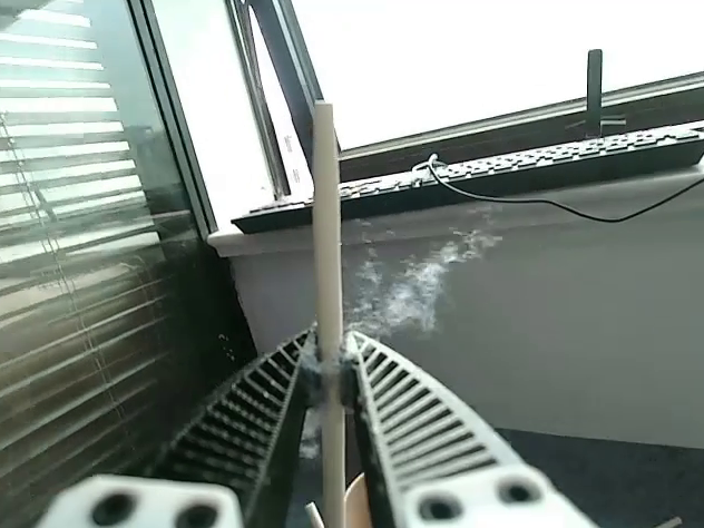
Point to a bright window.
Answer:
(496, 52)

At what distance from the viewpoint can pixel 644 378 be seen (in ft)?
1.612

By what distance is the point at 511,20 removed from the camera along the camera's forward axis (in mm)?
661

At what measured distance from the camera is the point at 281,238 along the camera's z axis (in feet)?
1.850

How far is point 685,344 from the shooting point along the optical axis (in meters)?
0.468

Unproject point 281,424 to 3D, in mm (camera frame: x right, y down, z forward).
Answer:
(-14, 31, 98)

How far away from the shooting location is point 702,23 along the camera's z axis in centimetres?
59.5

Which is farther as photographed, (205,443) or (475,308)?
(475,308)

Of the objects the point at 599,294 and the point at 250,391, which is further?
the point at 599,294

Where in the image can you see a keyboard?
(496, 167)

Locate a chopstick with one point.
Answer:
(325, 218)

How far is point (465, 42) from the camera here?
26.91 inches

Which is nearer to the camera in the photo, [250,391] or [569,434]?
[250,391]

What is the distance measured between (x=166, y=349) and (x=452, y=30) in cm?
55.5

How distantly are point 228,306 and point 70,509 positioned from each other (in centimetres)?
62.8

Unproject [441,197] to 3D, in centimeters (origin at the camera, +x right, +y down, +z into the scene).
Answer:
(8.6, -6.4, 48.8)

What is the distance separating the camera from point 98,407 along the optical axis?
0.531 metres

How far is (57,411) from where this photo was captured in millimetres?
496

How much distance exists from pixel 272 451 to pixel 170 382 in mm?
568

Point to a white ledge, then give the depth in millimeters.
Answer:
[440,224], 504 millimeters

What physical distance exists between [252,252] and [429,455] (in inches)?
20.71
